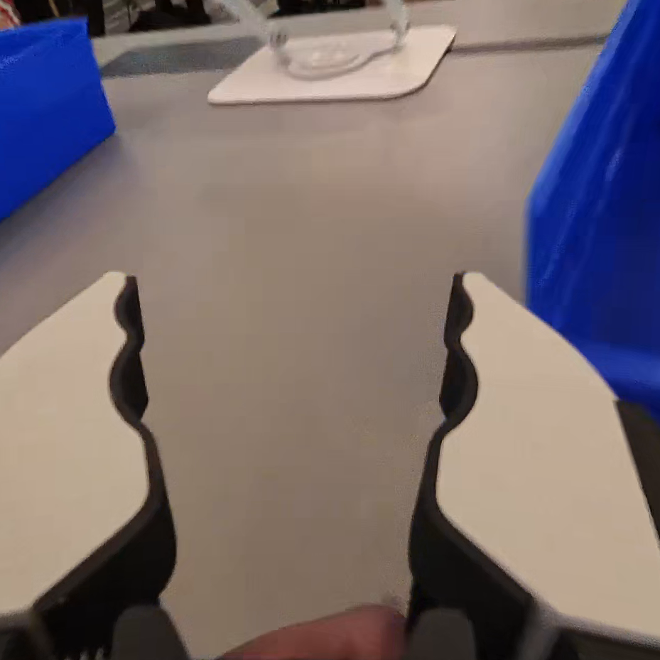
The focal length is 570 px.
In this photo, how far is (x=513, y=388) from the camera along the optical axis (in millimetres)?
93

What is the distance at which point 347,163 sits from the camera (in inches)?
16.65

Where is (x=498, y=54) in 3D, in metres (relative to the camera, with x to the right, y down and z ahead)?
(0.152, -0.252, 0.524)

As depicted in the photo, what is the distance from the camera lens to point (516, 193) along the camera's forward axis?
0.355 meters

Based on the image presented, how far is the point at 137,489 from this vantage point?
0.073 meters

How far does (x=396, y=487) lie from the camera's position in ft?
0.729

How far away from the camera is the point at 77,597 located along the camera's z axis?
62 mm

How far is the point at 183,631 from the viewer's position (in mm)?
195

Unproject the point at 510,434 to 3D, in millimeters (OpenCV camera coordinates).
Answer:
(26, 15, 85)

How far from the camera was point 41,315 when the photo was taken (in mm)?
349

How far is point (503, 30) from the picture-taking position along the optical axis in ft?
1.859
